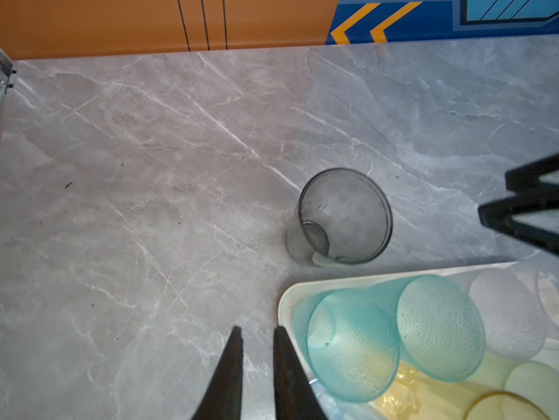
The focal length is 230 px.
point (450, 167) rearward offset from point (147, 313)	5 inches
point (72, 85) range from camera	14 inches
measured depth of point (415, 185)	16 inches
